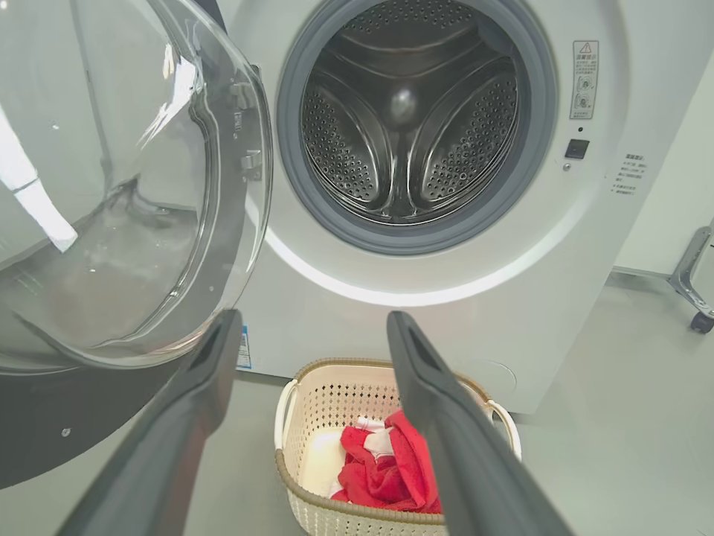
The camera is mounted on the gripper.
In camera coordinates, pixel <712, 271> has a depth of 1303 mm.
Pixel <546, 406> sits 690 mm from the camera.
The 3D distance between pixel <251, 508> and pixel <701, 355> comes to 1024 mm.
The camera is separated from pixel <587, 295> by 502 mm.
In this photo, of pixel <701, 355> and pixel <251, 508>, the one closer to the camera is pixel <251, 508>.
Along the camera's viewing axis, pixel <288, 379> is 665 mm out.
